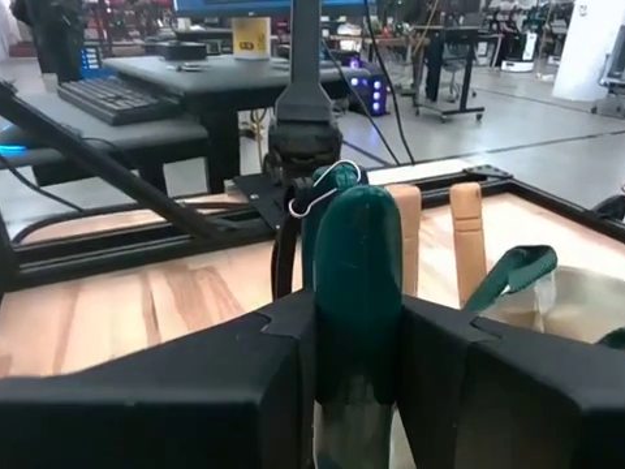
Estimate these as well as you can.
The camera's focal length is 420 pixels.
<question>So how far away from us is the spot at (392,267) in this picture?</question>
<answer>8.3 cm</answer>
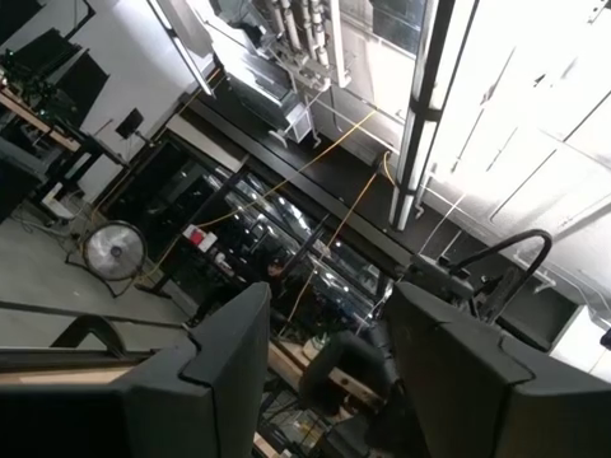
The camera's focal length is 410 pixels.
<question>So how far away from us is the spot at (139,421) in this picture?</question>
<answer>3.7 cm</answer>
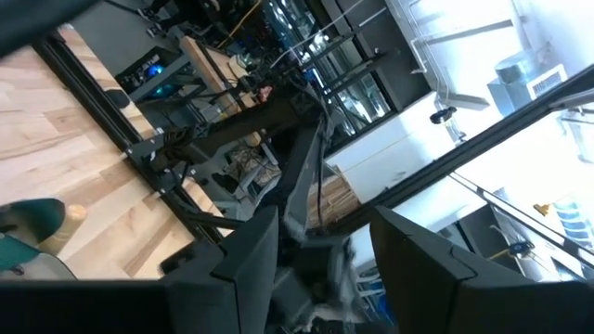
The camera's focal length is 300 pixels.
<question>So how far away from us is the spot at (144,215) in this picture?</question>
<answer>70.9 cm</answer>
